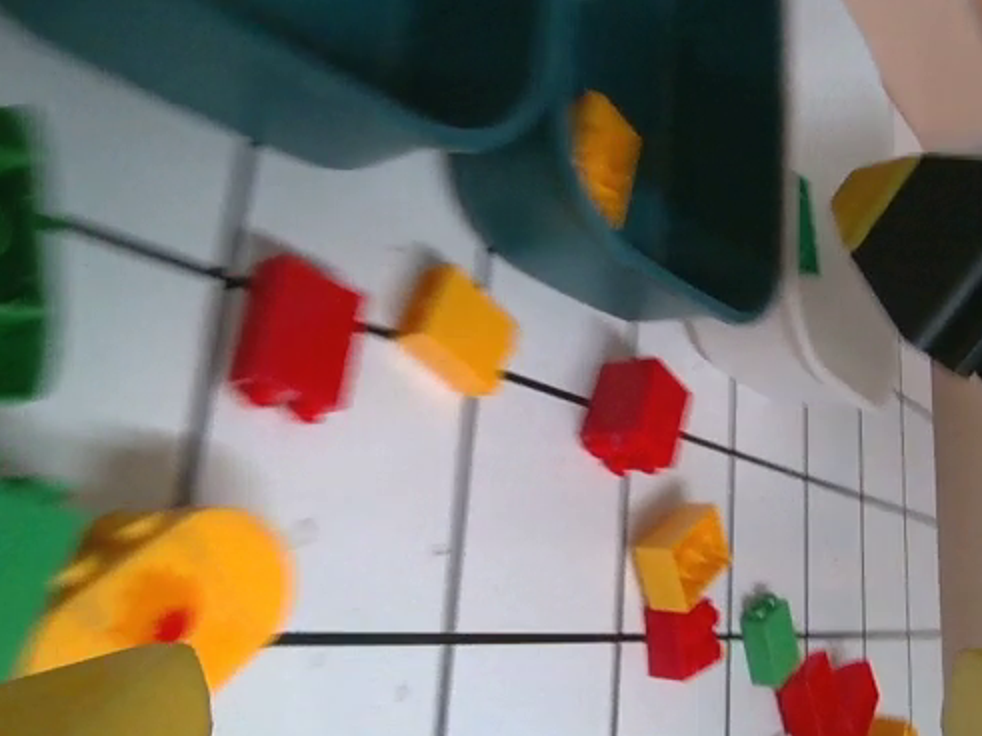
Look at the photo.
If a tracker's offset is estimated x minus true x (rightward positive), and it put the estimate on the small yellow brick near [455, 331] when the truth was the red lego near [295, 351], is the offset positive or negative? positive
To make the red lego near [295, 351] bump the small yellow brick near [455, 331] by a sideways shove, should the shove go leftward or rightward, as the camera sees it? rightward
